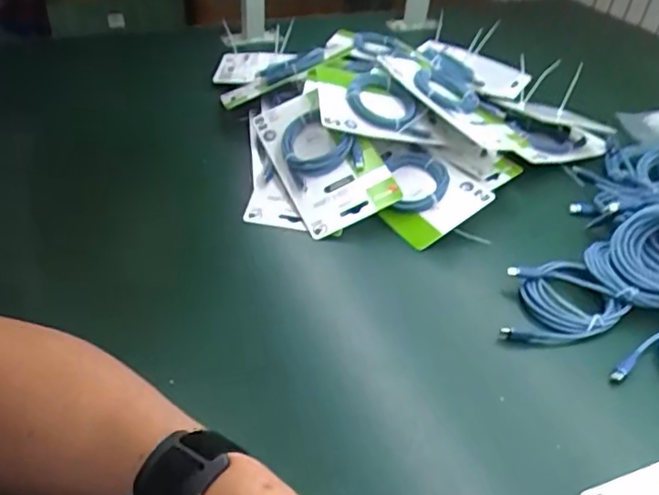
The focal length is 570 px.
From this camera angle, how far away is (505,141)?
1.932 feet

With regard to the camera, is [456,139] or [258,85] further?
[258,85]

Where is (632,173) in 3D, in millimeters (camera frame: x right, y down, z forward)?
(352, -86, 662)

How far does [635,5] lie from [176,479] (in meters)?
0.788

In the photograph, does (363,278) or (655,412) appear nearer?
(655,412)

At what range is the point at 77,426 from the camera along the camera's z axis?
0.287 metres

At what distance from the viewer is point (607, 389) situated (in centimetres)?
44.2

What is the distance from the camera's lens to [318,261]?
0.536 metres

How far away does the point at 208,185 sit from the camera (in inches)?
31.88

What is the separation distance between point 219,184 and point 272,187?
0.231 metres

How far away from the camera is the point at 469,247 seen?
559 mm

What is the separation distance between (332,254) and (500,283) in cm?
15.8

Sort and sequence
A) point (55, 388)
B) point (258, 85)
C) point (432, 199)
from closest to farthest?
point (55, 388)
point (432, 199)
point (258, 85)

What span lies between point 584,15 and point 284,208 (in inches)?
22.80

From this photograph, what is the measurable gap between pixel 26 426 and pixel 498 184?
1.691ft

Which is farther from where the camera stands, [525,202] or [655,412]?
[525,202]

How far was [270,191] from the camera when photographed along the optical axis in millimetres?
591

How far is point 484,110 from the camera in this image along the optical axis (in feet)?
2.065

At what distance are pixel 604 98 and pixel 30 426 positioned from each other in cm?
97.8

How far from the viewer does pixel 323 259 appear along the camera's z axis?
0.539 metres

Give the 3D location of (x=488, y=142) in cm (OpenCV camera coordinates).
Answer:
(15.9, -10.4, 57.0)

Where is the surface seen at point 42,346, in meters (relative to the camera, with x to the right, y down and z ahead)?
(-0.157, 0.054, 0.312)

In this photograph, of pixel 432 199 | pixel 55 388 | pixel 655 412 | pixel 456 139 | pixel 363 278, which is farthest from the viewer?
pixel 456 139
